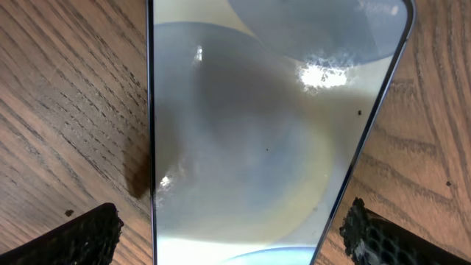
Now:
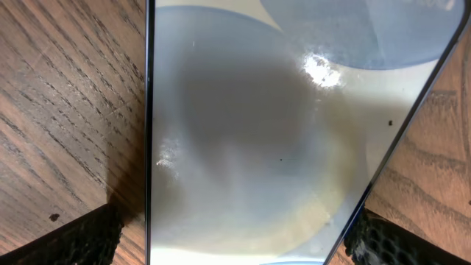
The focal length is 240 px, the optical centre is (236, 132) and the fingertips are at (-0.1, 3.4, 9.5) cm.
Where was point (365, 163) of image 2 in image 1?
[343, 151]
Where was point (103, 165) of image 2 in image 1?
[109, 163]
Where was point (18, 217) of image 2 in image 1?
[38, 214]
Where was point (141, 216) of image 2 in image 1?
[147, 211]
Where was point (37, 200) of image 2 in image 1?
[54, 197]
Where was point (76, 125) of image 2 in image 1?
[86, 128]
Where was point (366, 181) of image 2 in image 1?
[345, 167]
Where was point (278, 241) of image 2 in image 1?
[272, 227]
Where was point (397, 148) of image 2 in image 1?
[369, 135]
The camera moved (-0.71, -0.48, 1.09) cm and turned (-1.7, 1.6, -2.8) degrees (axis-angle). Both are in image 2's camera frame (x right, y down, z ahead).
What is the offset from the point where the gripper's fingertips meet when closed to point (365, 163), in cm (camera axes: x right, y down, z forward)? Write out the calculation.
In image 1: (343, 151)
Lens distortion: small
With the camera's turn undone = (343, 151) rotated by (1.7, -1.6, 2.8) degrees = (334, 149)
Disparity in x = 334 − 365 = -31 px
Pixels from centre = 334 − 236 = 98 px
Depth = (focal length × move right − pixels from centre × move ahead) / disparity = (240 × (-0.71) − 98 × 1.09) / (-31) = (-170.4 − 106.82) / (-31) = -277.22 / (-31) = 8.9 cm
Right of the camera = (x − centre x) × depth / focal length = (365 − 236) × 8.9 / 240 = 4.8 cm
Down from the camera = (y − centre y) × depth / focal length = (163 − 132) × 8.9 / 240 = 1.1 cm
Offset = (right, down, depth) − fingertips = (4.8, 1.1, 8.9) − (-0.1, 3.4, 9.5) = (4.9, -2.3, -0.6) cm
Between the fingers? no
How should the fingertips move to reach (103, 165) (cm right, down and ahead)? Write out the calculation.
In image 1: (109, 163)
Lens distortion: small
With the camera's turn undone = (109, 163) rotated by (1.7, -1.6, 2.8) degrees = (99, 150)
Disparity in y = 150 − 165 = -15 px
Pixels from centre = 150 − 132 = 18 px
Depth = (focal length × move down − pixels from centre × move ahead) / disparity = (240 × (-0.48) − 18 × 1.09) / (-15) = (-115.2 − 19.62) / (-15) = -134.82 / (-15) = 9.0 cm
Right of the camera = (x − centre x) × depth / focal length = (103 − 236) × 9.0 / 240 = -5.0 cm
Down from the camera = (y − centre y) × depth / focal length = (165 − 132) × 9.0 / 240 = 1.2 cm
Offset = (right, down, depth) − fingertips = (-5.0, 1.2, 9.0) − (-0.1, 3.4, 9.5) = (-4.9, -2.2, -0.5) cm
Between the fingers? no
